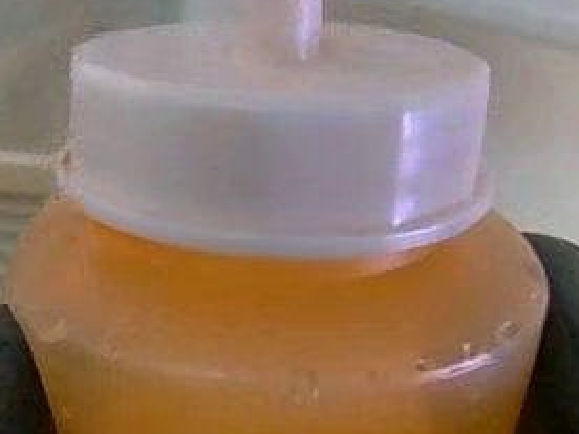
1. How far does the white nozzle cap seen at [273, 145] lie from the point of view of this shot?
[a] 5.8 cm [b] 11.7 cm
[a] 5.8 cm
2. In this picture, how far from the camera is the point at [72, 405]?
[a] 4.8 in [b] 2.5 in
[b] 2.5 in
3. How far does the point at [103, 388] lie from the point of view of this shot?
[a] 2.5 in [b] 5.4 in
[a] 2.5 in
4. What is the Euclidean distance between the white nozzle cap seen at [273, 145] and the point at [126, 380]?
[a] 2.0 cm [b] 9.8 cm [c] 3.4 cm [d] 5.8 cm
[a] 2.0 cm
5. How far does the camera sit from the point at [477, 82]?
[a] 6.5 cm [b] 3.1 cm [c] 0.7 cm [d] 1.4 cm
[a] 6.5 cm
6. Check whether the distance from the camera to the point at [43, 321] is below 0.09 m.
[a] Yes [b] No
[a] Yes
